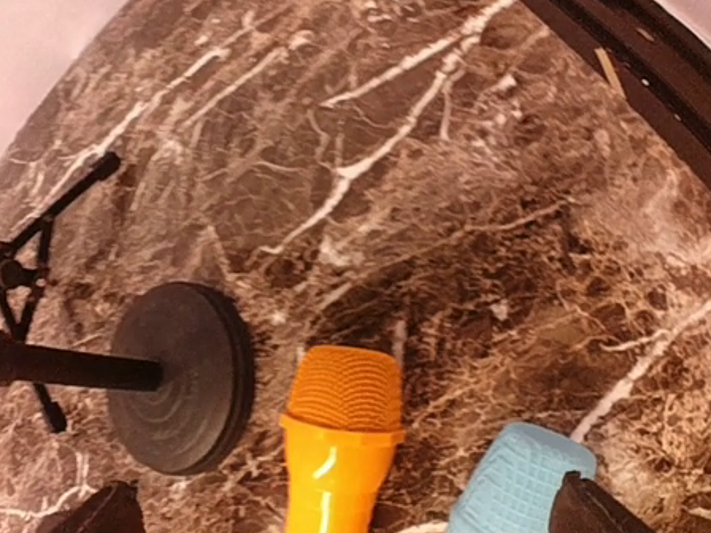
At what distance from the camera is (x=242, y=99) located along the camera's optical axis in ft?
1.051

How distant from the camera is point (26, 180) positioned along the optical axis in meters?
0.442

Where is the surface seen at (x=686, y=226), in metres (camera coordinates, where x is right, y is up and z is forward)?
(0.132, 0.015, 0.189)

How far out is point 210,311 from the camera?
27.3 cm

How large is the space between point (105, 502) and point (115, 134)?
360 millimetres

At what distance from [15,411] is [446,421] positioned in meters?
0.359

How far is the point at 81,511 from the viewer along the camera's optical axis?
3.09 inches

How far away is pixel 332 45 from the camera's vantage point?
295mm

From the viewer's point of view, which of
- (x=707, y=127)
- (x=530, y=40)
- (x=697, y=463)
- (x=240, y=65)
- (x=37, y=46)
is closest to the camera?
(x=697, y=463)

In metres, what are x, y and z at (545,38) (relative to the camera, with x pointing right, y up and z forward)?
(0.091, 0.108, 0.234)

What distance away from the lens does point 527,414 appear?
0.673 ft

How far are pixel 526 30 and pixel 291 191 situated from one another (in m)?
0.147

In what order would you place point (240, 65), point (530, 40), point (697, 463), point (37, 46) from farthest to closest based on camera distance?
point (37, 46) > point (240, 65) > point (530, 40) > point (697, 463)

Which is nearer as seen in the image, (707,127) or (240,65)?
(707,127)

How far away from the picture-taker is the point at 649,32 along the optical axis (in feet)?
0.785

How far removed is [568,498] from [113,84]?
435 millimetres

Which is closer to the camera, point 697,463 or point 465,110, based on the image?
point 697,463

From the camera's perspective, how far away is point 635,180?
20.3 cm

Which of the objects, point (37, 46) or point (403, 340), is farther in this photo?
point (37, 46)

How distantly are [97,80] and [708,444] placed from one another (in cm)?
49.1

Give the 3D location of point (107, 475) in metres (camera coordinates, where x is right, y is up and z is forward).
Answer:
(-0.160, -0.137, 0.310)

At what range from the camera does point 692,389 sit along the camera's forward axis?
17.6 cm

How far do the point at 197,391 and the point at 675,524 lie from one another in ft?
0.737
